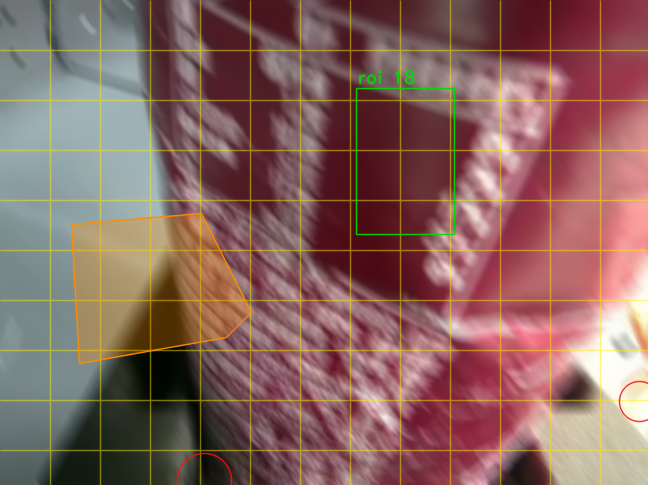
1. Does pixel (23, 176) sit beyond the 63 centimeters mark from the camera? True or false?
false
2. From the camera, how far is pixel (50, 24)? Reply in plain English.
Close to 31.7 centimeters.
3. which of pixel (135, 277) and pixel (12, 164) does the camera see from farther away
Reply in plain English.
That would be pixel (12, 164).
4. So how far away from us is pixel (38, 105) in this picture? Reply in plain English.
Estimated at 29.5 centimeters.
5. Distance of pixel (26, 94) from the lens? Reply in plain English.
Around 29.9 centimeters.
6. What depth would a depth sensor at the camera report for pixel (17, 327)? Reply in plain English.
The camera is 19.4 centimeters from pixel (17, 327).
